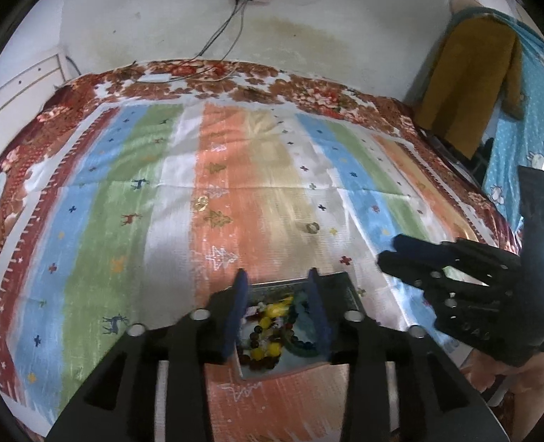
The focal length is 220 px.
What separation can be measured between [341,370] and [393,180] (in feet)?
1.817

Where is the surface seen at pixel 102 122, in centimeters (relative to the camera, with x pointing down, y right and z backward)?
(-29.0, -49.8, -44.3)

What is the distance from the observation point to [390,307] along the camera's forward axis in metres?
0.272

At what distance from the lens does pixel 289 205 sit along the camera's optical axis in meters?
0.386

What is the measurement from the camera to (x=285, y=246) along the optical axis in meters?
0.325

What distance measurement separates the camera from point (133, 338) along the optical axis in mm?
61

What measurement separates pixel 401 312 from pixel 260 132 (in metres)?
0.520

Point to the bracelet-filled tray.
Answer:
[338, 280]

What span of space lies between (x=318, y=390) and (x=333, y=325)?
0.191 m

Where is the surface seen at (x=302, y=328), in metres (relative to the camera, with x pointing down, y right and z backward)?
(0.129, 0.036, -0.237)

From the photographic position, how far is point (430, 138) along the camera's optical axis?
3.117 feet

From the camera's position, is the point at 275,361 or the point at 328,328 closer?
the point at 328,328

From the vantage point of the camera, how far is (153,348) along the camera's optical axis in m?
0.063

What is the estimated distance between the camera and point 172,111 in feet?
1.750

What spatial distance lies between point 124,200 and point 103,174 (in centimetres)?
10.4

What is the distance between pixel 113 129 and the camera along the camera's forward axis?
43.0 cm

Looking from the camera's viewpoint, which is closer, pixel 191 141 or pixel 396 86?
pixel 191 141

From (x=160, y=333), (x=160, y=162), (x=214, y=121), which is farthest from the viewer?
(x=214, y=121)
